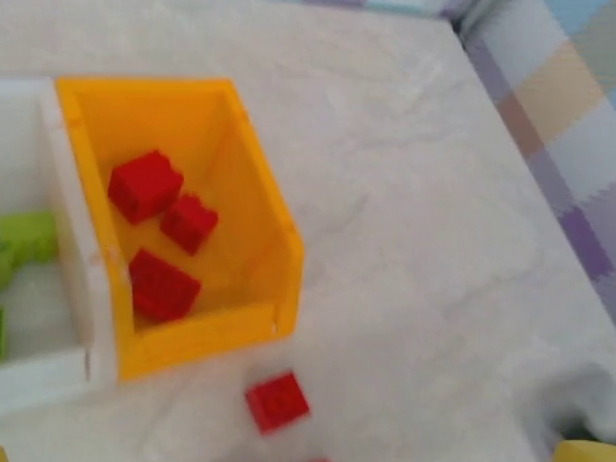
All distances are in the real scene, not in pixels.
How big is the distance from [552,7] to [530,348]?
17.05 inches

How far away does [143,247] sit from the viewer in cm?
37.1

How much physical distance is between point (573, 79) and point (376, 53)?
24.5 centimetres

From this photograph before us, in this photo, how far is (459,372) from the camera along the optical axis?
1.448ft

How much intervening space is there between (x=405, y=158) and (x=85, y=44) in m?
0.31

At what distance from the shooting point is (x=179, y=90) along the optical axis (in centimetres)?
35.9

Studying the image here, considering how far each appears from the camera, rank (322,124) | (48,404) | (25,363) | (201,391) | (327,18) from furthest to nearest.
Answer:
(327,18)
(322,124)
(201,391)
(48,404)
(25,363)

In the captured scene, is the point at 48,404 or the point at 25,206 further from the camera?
the point at 25,206

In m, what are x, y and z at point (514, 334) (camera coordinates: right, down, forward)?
(0.187, 0.094, 0.490)

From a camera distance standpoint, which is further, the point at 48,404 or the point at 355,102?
the point at 355,102

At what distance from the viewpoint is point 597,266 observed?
654mm

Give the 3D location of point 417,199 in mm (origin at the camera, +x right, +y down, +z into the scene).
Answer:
(105, -29, 525)

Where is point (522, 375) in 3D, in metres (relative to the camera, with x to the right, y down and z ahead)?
(0.187, 0.127, 0.470)

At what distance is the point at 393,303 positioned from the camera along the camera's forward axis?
448 mm

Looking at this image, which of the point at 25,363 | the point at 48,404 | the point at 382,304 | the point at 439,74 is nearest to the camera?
the point at 25,363

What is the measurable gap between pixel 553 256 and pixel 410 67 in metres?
0.26

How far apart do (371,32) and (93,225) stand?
45.6 cm

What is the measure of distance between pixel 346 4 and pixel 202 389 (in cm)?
51.4

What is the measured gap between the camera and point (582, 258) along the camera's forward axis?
0.67 metres

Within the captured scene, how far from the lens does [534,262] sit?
55.4 cm

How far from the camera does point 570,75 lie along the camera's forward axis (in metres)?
0.67

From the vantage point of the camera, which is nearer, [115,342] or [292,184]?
[115,342]

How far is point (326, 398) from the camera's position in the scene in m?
0.38
